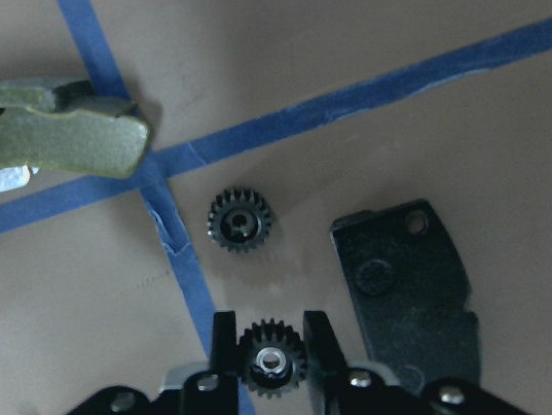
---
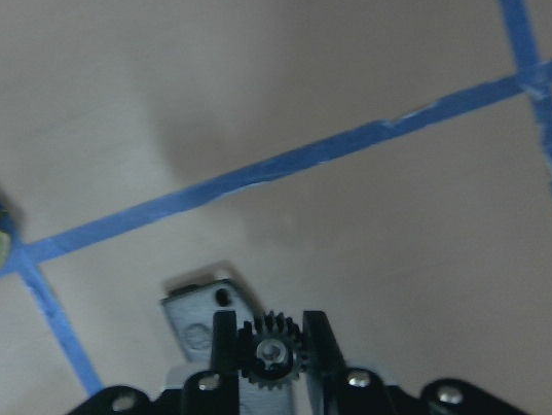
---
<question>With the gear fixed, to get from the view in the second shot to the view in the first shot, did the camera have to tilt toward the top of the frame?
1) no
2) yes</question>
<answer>1) no</answer>
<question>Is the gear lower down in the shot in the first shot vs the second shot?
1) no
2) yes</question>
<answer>1) no</answer>
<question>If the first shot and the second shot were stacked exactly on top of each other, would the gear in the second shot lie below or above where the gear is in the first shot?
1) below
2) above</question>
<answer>1) below</answer>
